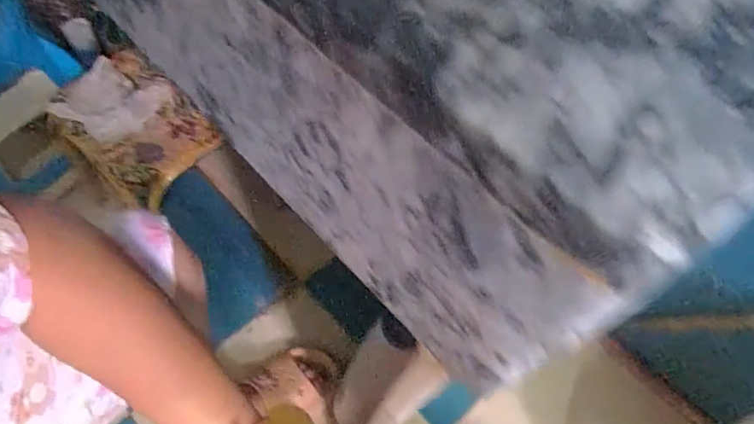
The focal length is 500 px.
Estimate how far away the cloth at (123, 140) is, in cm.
67.3
